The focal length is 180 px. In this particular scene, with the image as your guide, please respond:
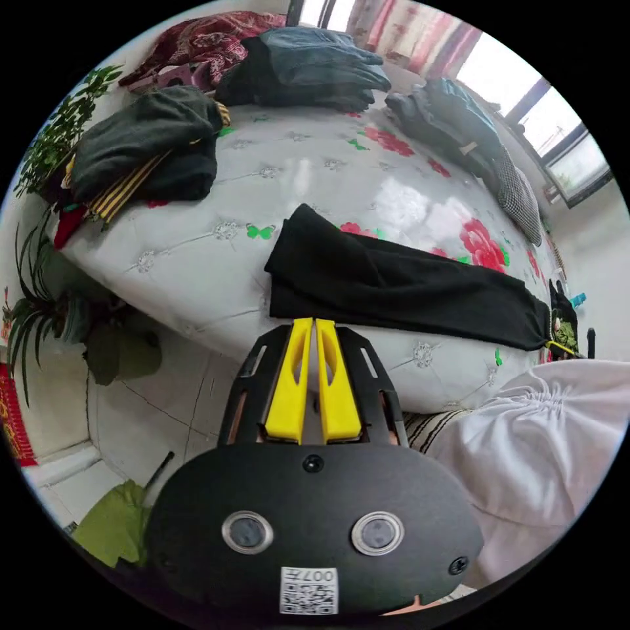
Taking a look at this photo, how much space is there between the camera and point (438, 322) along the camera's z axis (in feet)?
0.69

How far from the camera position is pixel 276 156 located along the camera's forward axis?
23.4 cm

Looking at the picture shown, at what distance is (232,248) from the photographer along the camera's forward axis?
18.9 cm

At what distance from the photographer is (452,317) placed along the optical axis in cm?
22.1

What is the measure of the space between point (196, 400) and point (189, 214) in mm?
993

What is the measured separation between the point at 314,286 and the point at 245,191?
0.18 m

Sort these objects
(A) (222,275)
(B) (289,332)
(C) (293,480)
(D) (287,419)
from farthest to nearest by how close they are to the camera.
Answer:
1. (A) (222,275)
2. (B) (289,332)
3. (D) (287,419)
4. (C) (293,480)

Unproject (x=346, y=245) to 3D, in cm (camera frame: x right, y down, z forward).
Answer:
(3.1, -7.9, 18.4)

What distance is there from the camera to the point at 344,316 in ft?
0.64

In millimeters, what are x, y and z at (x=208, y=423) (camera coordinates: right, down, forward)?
(-598, 565, 815)

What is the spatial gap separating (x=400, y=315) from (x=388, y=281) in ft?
0.14

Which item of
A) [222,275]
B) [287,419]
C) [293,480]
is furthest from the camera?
[222,275]

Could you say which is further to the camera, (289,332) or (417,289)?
(417,289)

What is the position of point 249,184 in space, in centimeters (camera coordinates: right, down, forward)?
(-9.8, -19.6, 21.4)

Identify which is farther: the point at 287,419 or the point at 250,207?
the point at 250,207

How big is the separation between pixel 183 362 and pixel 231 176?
1.00 metres

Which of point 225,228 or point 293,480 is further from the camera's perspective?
point 225,228

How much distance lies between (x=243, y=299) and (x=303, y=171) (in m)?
0.23

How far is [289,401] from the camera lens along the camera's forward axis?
0.07 meters

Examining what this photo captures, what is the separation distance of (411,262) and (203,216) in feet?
0.91

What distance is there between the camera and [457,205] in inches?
11.82

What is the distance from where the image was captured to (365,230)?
0.23 m

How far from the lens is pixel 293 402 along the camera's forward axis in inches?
2.76
